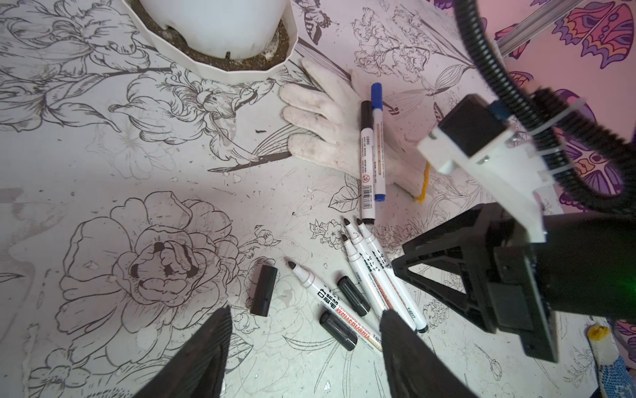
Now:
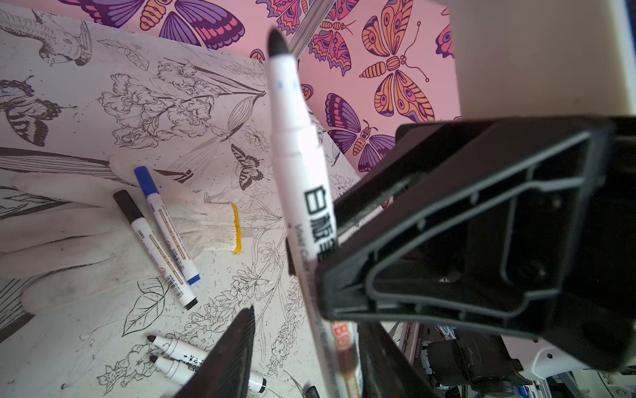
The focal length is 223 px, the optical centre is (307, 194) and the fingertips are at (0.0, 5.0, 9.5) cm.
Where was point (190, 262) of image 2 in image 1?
[383, 180]
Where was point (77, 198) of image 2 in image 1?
[328, 90]
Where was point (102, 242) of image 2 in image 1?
[336, 129]
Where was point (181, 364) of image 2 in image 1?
[361, 258]
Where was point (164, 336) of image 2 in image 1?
[355, 227]
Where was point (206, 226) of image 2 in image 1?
[401, 161]
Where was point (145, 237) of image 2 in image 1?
[369, 145]
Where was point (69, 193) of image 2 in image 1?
[326, 83]
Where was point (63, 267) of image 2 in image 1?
[314, 131]
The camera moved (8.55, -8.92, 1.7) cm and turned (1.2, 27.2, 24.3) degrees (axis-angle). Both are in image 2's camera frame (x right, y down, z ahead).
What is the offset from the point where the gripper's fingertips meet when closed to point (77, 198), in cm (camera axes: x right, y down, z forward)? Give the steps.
Match in image 1: (328, 90)
Lens distortion: small
Corrected for the turn = (328, 90) rotated by (-1.2, -27.2, -24.3) degrees = (170, 108)
Parallax in x = 170 - 77 = 93 px
Pixels from centre = 170 - 307 = -137 px
Depth = (focal length × move right - pixels from centre × move ahead) / parallax = (223 × 8.55 - (-137) × 1.7) / 93 = (1906.65 - (-232.9)) / 93 = 2139.55 / 93 = 23.0 cm
Right of the camera = (x - centre x) × depth / focal length = (77 - 307) × 23.0 / 223 = -23.7 cm
Down from the camera = (y - centre y) × depth / focal length = (198 - 194) × 23.0 / 223 = 0.4 cm
Offset = (right, down, depth) - fingertips = (-23.7, 0.4, 23.0) - (0.0, 5.0, 9.5) = (-23.7, -4.6, 13.5) cm
If I closed now, would that point be between the fingertips? no
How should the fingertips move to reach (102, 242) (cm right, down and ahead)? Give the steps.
Match in image 1: (336, 129)
Lens distortion: small
Corrected for the turn = (336, 129) rotated by (-1.2, -27.2, -24.3) degrees = (198, 146)
Parallax in x = 198 - 102 = 96 px
Pixels from centre = 198 - 307 = -109 px
Depth = (focal length × move right - pixels from centre × move ahead) / parallax = (223 × 8.55 - (-109) × 1.7) / 96 = (1906.65 - (-185.3)) / 96 = 2091.95 / 96 = 21.8 cm
Right of the camera ≈ -20.0 cm
Down from the camera ≈ 4.4 cm
Offset = (right, down, depth) - fingertips = (-20.0, 4.4, 21.8) - (0.0, 5.0, 9.5) = (-20.0, -0.6, 12.3) cm
If I closed now, would that point be between the fingertips? no
